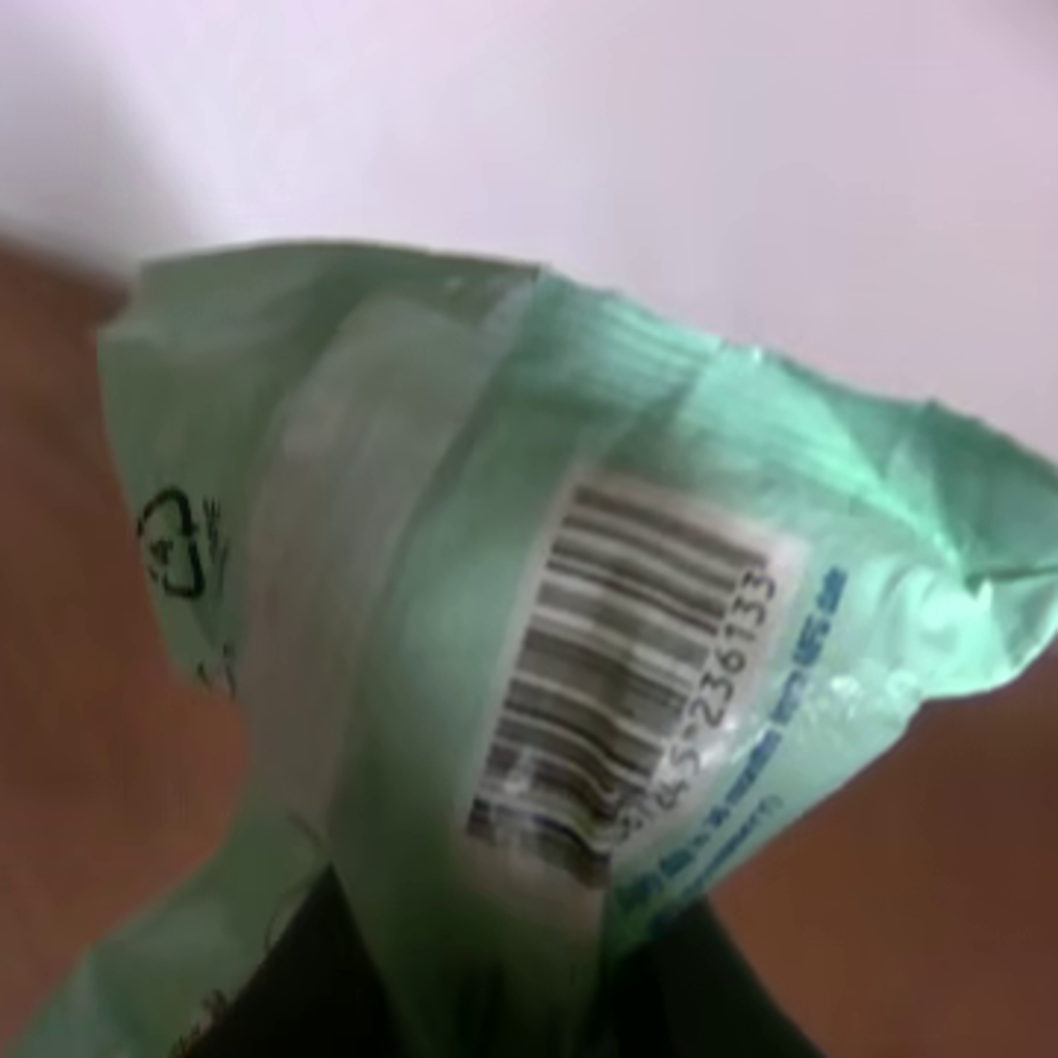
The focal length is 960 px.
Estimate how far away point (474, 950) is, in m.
0.071
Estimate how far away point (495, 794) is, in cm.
7.0
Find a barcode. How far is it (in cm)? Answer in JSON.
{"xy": [645, 645], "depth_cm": 6.9}
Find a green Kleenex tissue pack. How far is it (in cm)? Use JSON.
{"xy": [580, 571], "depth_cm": 7.0}
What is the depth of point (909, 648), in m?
0.073
